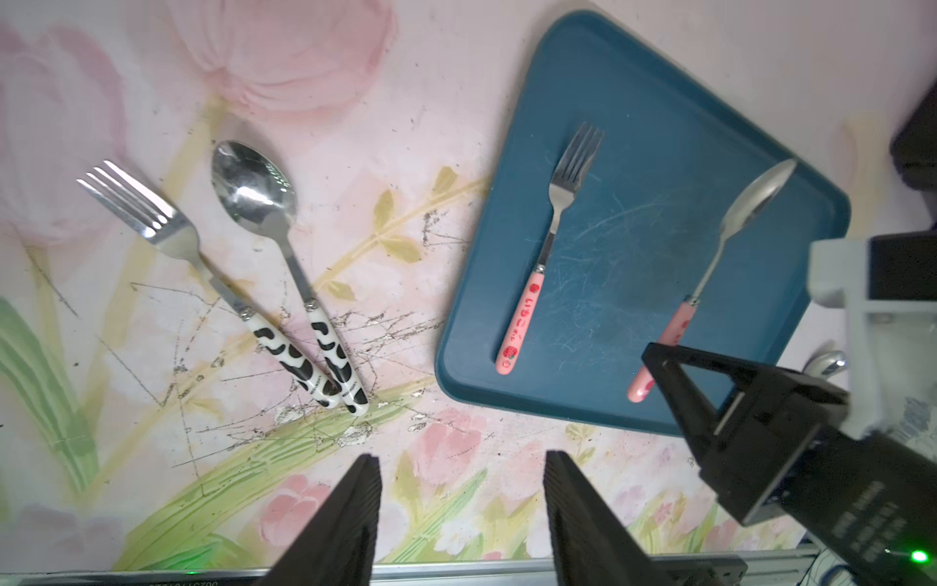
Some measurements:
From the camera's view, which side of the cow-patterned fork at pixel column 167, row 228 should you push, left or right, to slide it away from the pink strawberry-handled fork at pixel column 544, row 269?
right
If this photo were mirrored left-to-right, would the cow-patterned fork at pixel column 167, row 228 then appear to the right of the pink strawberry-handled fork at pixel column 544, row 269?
yes
